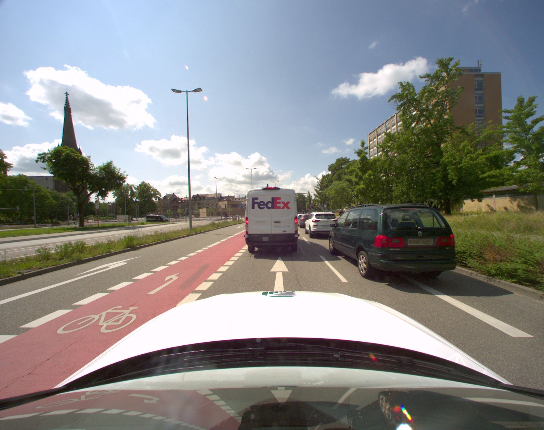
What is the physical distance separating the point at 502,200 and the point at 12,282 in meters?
36.7

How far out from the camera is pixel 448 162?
57.6ft

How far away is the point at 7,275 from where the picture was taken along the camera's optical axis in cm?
488

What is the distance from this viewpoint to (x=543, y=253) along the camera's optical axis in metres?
3.81

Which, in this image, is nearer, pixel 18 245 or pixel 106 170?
pixel 18 245

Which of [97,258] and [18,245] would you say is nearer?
[97,258]

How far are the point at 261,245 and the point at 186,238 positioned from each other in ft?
24.0

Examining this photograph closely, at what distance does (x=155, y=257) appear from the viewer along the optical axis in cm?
748

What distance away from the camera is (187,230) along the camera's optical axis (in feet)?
54.0

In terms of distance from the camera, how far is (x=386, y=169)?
83.0ft

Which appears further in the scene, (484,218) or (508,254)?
(484,218)

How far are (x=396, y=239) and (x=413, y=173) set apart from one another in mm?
20333

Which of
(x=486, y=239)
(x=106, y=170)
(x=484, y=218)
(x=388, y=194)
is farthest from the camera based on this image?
(x=106, y=170)

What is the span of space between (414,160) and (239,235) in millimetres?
19908

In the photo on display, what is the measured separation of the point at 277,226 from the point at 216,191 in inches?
2206

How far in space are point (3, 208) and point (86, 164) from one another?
88613 mm

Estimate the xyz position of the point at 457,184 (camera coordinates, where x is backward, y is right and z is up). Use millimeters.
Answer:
(-18946, 16896, 2727)

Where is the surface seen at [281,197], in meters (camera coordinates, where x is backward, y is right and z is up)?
(-7.48, 0.21, 0.59)

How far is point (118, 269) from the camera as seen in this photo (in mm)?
5817

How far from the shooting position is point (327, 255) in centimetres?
740

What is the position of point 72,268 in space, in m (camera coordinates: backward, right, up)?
(-5.98, -5.98, -1.58)

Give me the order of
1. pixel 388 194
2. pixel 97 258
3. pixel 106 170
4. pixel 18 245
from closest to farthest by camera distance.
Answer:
pixel 97 258
pixel 18 245
pixel 388 194
pixel 106 170

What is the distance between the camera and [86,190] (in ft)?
96.1
